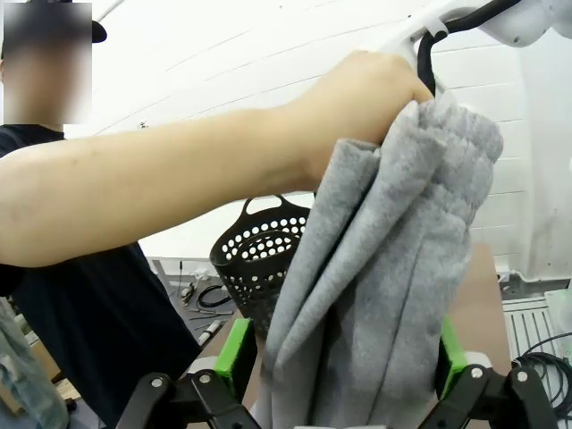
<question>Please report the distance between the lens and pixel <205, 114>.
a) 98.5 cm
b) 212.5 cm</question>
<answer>b</answer>
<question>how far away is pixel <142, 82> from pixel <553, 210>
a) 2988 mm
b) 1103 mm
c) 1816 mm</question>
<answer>a</answer>
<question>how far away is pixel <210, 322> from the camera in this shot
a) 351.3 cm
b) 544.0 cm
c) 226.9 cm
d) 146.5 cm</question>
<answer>c</answer>
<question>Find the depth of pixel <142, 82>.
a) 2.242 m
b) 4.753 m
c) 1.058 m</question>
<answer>a</answer>
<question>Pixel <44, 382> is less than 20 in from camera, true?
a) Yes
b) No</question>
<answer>b</answer>
